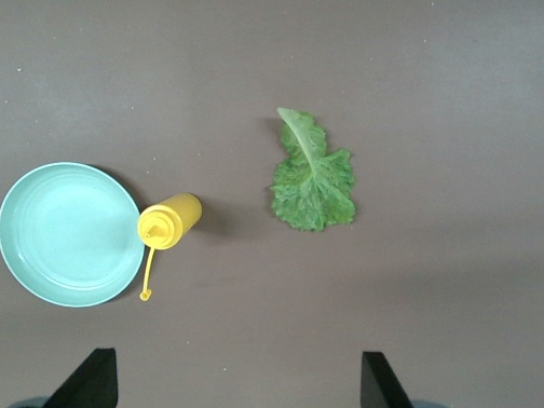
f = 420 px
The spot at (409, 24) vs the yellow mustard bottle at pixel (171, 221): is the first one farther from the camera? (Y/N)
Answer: Y
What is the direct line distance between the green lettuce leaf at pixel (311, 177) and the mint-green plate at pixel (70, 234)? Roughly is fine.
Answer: 0.34 m
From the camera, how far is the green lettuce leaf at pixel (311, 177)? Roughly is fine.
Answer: 0.54 m
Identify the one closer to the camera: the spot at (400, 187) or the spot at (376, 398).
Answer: The spot at (376, 398)
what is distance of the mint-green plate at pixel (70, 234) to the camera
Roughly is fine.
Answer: 0.57 m
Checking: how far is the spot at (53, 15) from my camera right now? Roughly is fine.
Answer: 0.54 m
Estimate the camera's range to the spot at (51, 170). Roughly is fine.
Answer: 0.55 m
